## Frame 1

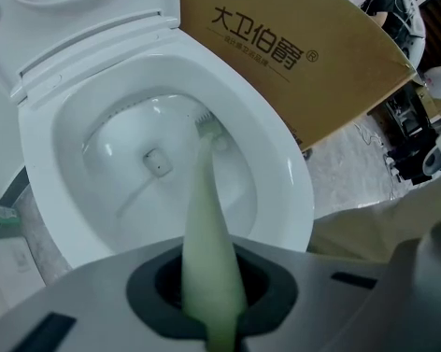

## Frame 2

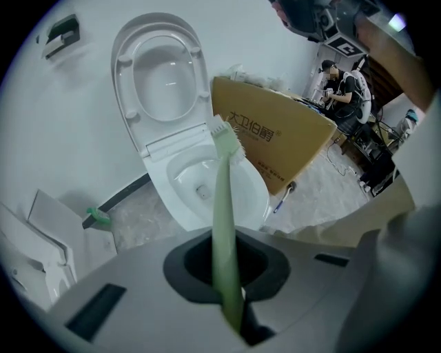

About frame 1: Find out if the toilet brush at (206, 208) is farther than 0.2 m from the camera no
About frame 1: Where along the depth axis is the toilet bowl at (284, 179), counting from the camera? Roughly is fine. 0.17 m
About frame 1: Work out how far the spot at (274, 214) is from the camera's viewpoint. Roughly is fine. 0.18 m
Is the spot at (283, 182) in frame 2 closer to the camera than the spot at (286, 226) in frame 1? no
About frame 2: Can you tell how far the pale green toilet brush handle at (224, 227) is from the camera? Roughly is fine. 0.09 m
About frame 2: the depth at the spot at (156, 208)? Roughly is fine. 0.64 m
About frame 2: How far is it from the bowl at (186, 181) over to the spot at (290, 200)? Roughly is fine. 0.78 m
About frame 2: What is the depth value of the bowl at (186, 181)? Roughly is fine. 0.51 m
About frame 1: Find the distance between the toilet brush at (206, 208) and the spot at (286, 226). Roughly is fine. 0.11 m
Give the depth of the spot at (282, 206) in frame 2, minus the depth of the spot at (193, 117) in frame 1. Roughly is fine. 0.39 m
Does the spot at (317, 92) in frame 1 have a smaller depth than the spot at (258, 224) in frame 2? no
